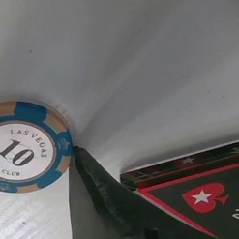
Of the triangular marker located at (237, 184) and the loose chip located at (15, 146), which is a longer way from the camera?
The triangular marker.
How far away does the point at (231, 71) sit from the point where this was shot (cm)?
14.2 centimeters.
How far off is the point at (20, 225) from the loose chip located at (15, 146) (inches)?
1.9 inches.
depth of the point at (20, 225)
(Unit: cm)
17.0 centimeters.
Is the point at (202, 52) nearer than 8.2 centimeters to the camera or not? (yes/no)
No.
